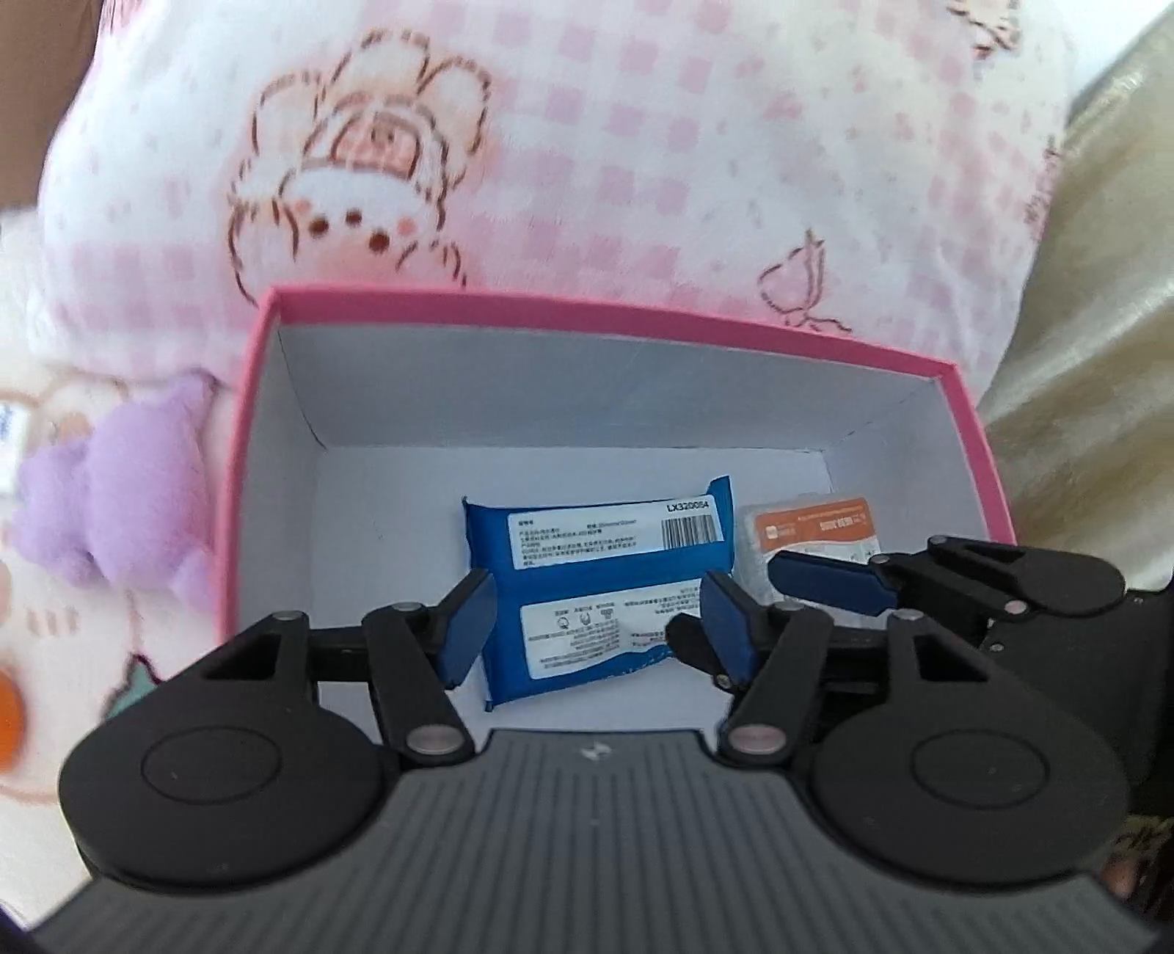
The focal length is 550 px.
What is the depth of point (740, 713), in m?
0.065
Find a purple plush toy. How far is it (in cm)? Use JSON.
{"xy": [125, 500], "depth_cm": 15.1}
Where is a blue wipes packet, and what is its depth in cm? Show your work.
Location: (599, 580)
Endpoints: (598, 504), (614, 676)
Size in the image = sqrt((614 - 598)**2 + (676 - 504)**2) = 173 px
Physical size ~ 7.3 cm
Depth = focal length * physical size / size in the image = 550 * 7.3 / 173 = 23.2 cm
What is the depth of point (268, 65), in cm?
14.1
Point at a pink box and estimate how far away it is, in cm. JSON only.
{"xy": [632, 316], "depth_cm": 16.8}
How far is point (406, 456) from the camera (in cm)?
23.6
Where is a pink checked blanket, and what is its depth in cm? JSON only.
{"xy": [661, 147], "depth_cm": 20.5}
